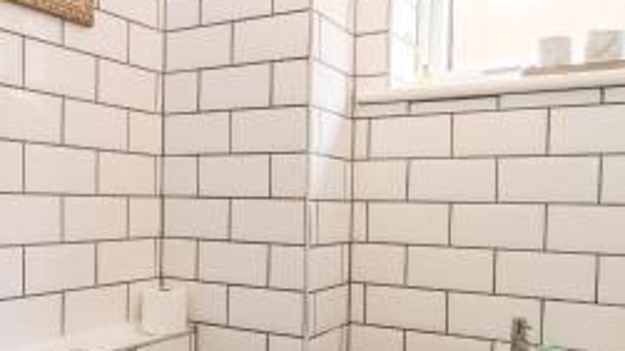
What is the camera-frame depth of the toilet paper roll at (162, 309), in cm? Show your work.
Edge pixels: (138, 311), (187, 311)
Physical size across the line of sight ≈ 13.2 cm
Apparent size = 187 - 138 = 49 px
Focal length ≈ 630 px
Distance from the camera = focal length * physical size / apparent size = 630 * 13.2 / 49 = 169.7 cm
